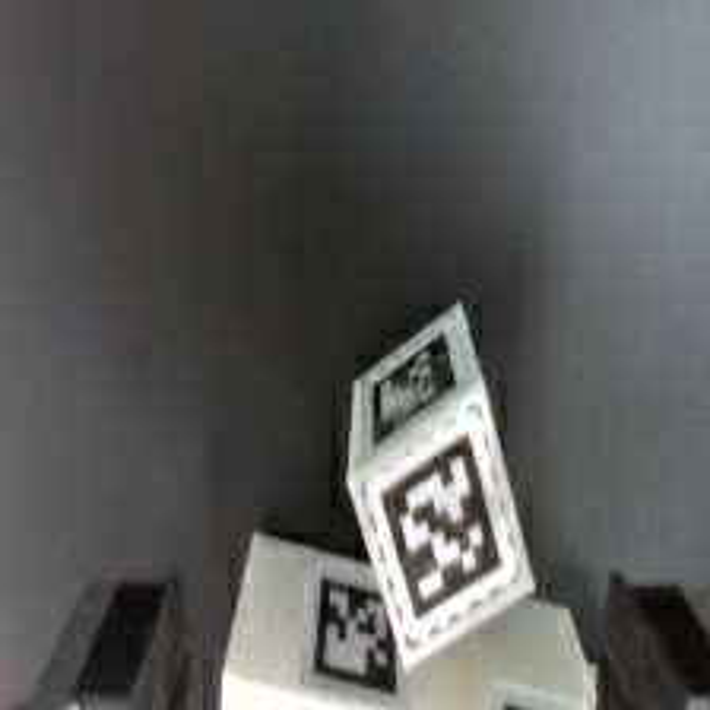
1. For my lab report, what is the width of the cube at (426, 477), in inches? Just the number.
1.2
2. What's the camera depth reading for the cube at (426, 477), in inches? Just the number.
4.1
